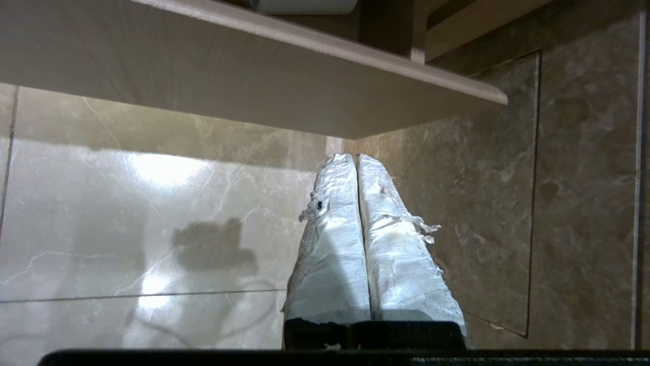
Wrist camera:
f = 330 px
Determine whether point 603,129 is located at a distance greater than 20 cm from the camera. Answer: yes
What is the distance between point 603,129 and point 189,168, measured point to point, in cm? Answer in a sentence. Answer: That's roughly 56.9 cm.
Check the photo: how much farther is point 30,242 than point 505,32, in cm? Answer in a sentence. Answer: Depth difference is 13.6 cm.
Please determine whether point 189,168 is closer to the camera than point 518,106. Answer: no
